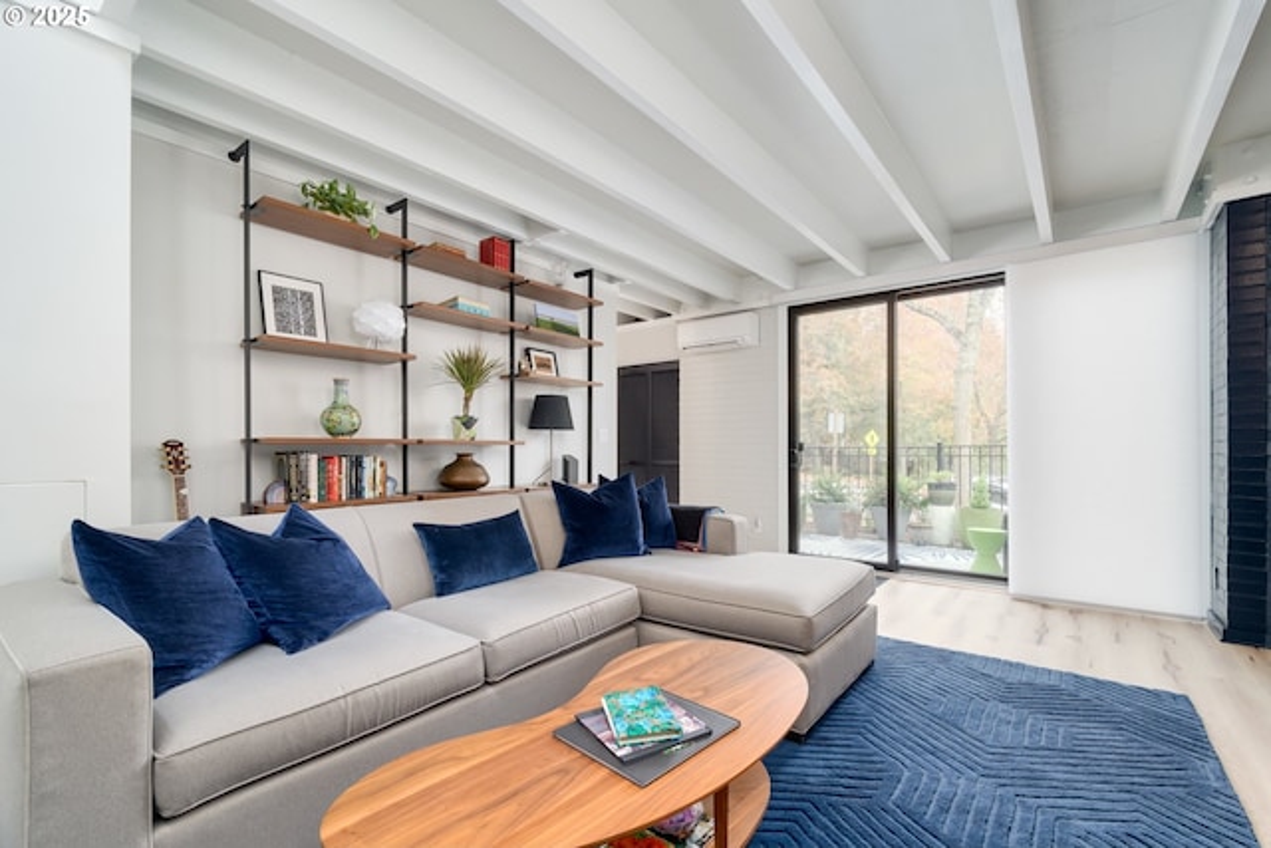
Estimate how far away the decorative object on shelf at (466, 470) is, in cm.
354.9
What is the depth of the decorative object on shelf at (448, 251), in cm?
337.1
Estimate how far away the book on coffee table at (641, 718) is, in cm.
134.7
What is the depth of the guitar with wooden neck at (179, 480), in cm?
253.9
